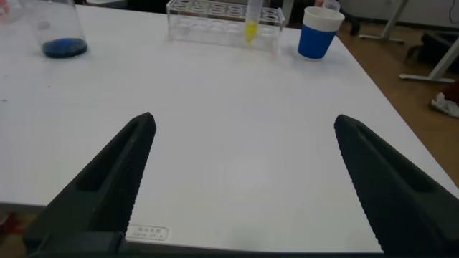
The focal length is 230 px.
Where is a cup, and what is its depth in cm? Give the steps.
Pixel: (323, 20)
Edges: (301, 31), (333, 36)
Size in pixels = sqrt((333 - 301)^2 + (36 - 31)^2) = 32 px
Actual size: about 6.2 cm
Depth = focal length * actual size / size in pixels = 230 * 6.2 / 32 = 44.6 cm
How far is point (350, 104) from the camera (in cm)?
39.2
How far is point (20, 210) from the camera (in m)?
0.22
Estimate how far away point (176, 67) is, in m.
0.43
